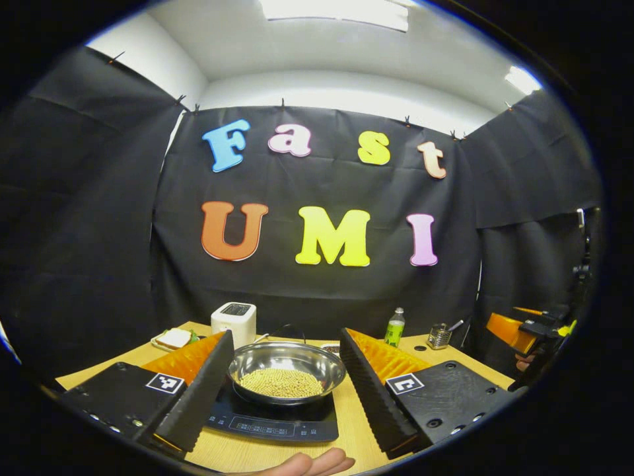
(1) What depth does the camera see the spoon at (456, 326) at in centimetres?
Solution: Approximately 64.0cm
(2) Compare the depth of the point at (364, 258) and the steel pot at (327, 372). Which is farther?
Solution: The point at (364, 258)
(3) Tell me if the green bottle at (395, 328) is nearer to the camera than 93cm. Yes or no?
Solution: Yes
(4) How far into the scene is the point at (225, 148), counting from the camera in centimetres?
Solution: Approximately 96.3cm
(5) Check which of the white toaster at (234, 320) and the point at (316, 114) is farther from the camera.
Solution: The point at (316, 114)
(6) Between the white toaster at (234, 320) and the steel pot at (327, 372), how far is it in centimetres?
Solution: Approximately 32.3cm
